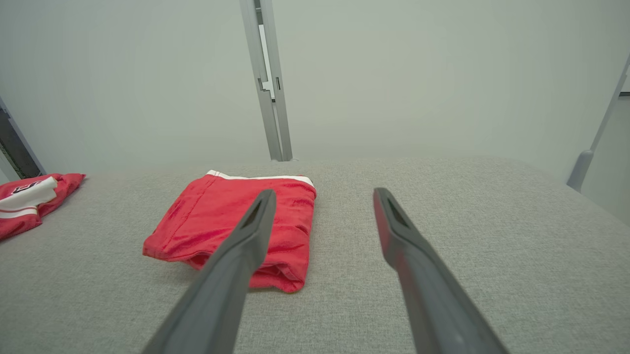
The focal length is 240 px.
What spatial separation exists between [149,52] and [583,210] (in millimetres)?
1032

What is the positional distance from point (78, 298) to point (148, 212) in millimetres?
141

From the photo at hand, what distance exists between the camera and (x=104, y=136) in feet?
2.831

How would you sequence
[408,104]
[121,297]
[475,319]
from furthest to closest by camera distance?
[408,104]
[121,297]
[475,319]

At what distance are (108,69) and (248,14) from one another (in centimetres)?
49.5

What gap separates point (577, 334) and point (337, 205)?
0.843 ft

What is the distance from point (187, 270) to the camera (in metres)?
0.265

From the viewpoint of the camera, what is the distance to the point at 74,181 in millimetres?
475

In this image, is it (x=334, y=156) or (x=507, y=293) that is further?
(x=334, y=156)

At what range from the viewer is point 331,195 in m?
0.369

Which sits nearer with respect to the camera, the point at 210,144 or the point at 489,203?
the point at 489,203

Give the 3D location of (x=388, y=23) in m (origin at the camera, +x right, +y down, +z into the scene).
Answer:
(0.191, -0.398, 0.624)

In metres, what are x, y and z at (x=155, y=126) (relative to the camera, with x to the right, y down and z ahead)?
(-0.545, -0.173, 0.826)

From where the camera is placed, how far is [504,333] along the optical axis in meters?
0.188

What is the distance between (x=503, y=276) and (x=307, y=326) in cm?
19.3

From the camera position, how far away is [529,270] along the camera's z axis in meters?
0.235

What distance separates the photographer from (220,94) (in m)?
0.755

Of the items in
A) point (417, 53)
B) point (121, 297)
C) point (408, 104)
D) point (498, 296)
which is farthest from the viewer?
point (408, 104)

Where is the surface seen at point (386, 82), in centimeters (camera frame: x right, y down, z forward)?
(20.3, -26.9, 69.2)

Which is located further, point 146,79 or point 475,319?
point 146,79

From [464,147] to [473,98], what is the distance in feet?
0.491

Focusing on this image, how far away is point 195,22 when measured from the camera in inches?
26.13

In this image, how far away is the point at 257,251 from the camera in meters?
0.087
